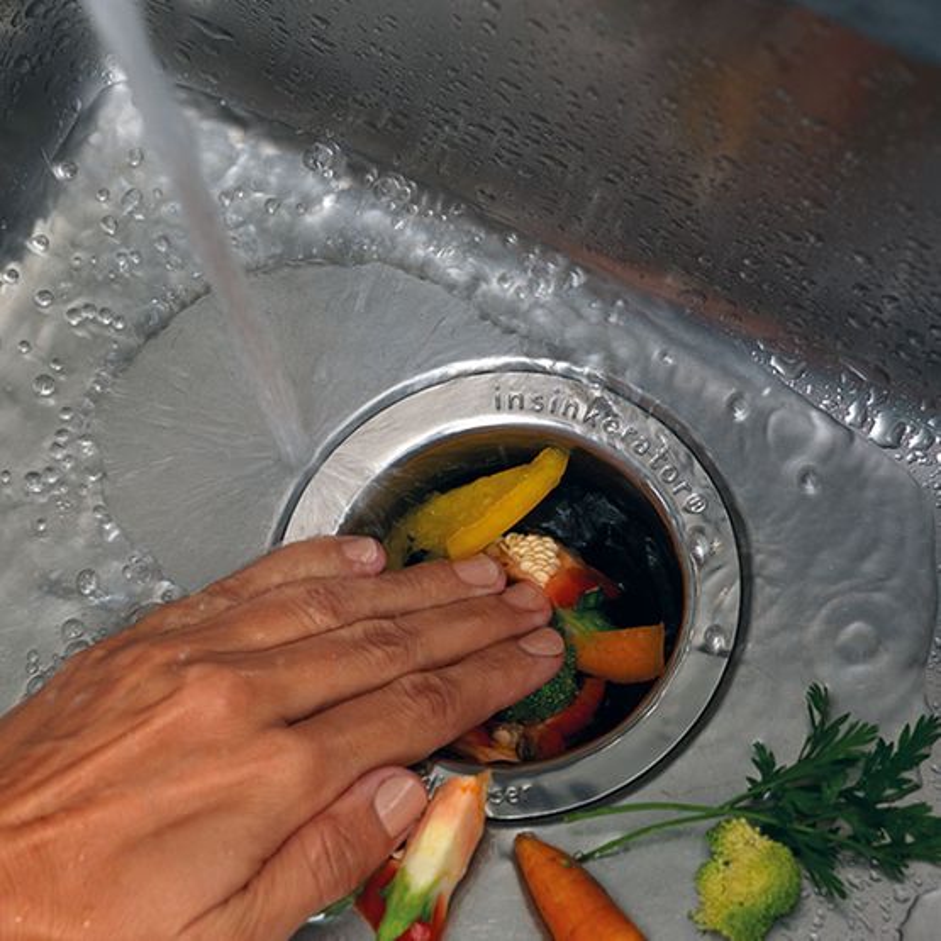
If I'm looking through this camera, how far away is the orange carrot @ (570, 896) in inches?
Approx. 19.2 in

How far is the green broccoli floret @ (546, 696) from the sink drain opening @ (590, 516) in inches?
Approx. 2.3 in

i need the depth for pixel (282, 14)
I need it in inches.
Approx. 22.2 in

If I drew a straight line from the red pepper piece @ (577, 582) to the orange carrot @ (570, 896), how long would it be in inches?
Approx. 3.5 in

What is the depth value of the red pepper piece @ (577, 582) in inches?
Approx. 21.2 in

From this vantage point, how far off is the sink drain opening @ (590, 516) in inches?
Approx. 21.8 in

